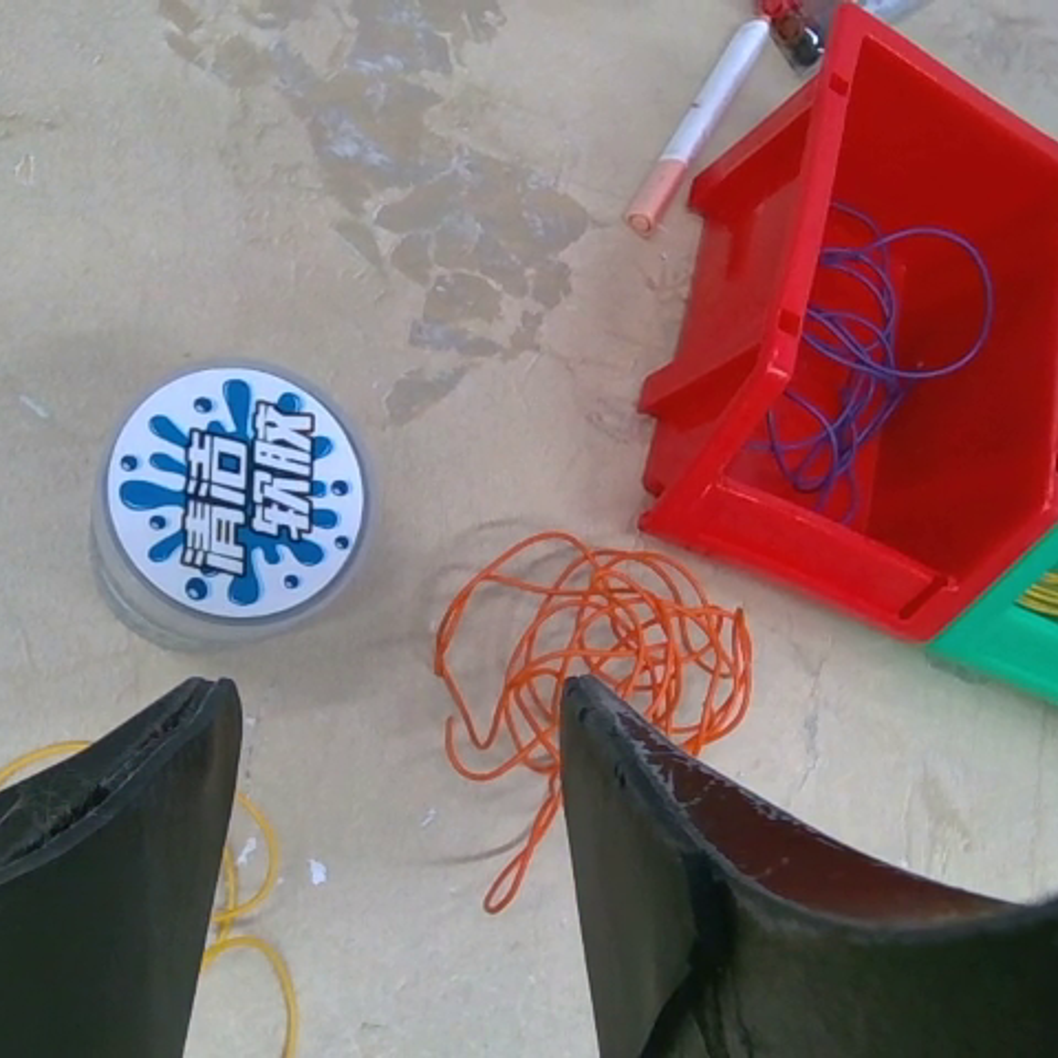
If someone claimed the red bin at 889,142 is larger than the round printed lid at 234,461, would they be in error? No.
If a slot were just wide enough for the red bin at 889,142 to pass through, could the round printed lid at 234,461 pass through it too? Yes.
